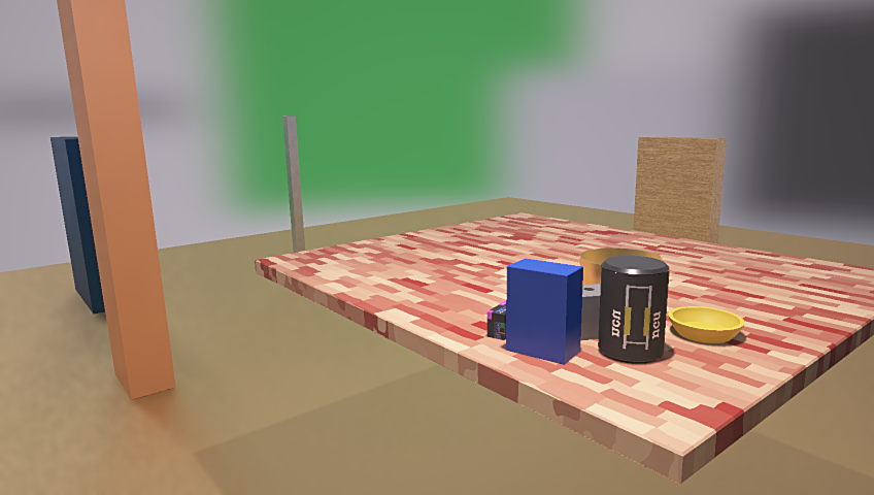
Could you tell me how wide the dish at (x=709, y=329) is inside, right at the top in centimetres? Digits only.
7.8
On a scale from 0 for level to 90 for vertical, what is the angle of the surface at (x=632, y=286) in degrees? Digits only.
90
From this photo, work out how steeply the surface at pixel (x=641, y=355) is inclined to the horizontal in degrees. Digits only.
90
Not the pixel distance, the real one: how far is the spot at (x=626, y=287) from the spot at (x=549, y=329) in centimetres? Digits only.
9.6
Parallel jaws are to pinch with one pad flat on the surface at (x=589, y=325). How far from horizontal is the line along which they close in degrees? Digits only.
0
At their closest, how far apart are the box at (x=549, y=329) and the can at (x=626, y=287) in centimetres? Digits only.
2.1
